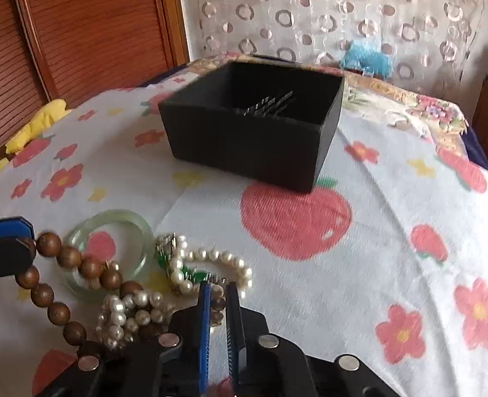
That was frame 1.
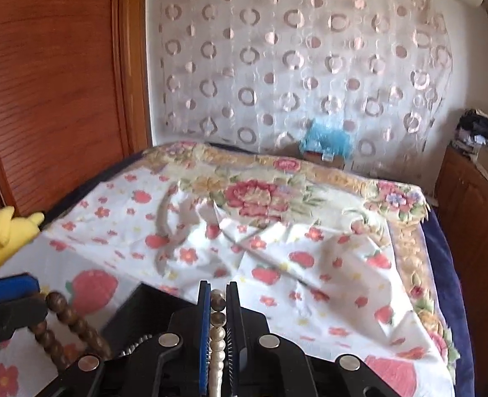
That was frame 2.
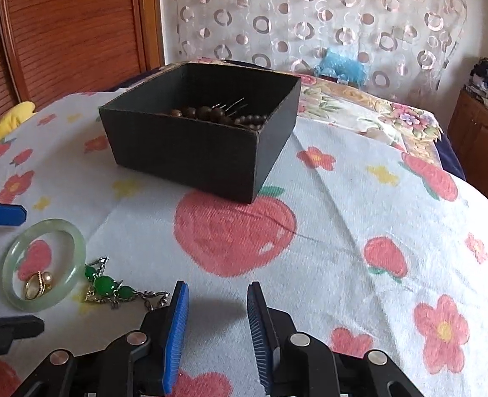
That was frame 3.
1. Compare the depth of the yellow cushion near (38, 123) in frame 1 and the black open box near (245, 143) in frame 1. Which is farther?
The yellow cushion is farther.
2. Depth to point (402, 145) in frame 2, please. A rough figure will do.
64 inches from the camera.
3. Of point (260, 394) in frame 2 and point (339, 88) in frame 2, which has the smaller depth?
Point (260, 394) in frame 2, by the look of it.
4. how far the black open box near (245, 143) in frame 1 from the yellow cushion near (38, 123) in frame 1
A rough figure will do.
roughly 24 inches
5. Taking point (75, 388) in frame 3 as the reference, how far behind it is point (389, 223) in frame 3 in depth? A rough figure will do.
by 5 inches
